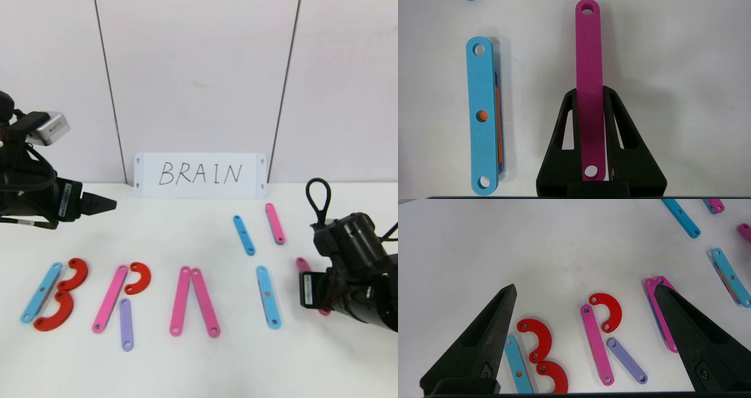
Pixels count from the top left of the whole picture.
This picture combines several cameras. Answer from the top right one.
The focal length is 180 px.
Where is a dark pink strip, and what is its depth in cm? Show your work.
Pixel: (590, 69)
Edges: (576, 90), (602, 90)
Span in pixels = 602 − 576 = 26 px
Physical span ≈ 1.8 cm
Depth = focal length × physical span / span in pixels = 180 × 1.8 / 26 = 12.5 cm
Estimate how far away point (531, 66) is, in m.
0.144
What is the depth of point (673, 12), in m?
0.137
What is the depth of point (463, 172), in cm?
14.9
